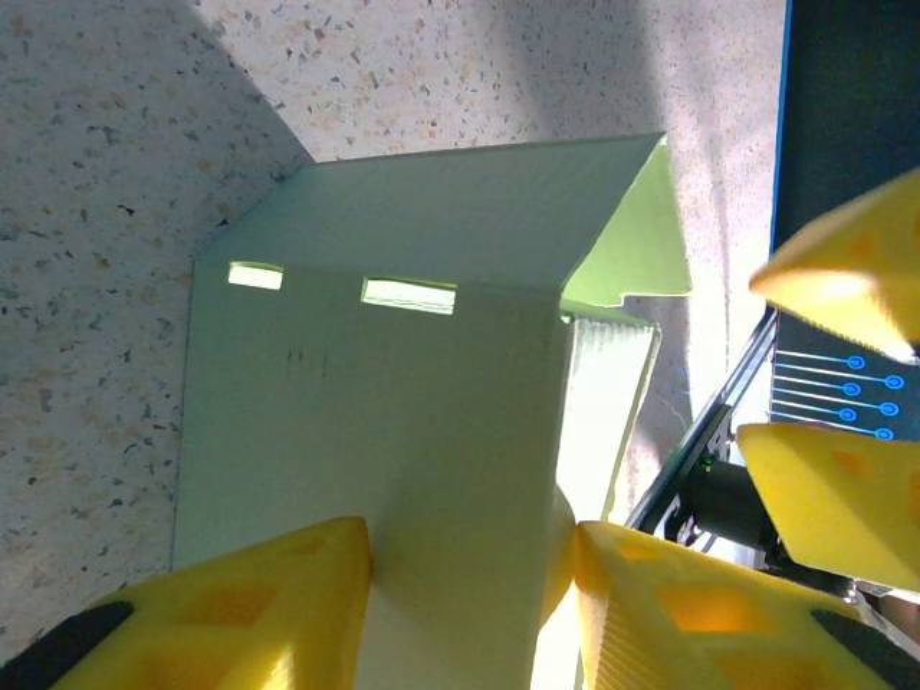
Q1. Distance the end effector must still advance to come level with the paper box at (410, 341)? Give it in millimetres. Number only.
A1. 10

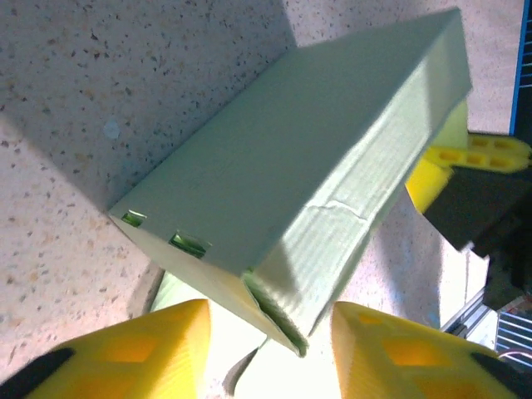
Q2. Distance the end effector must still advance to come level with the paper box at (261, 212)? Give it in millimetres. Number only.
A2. 17

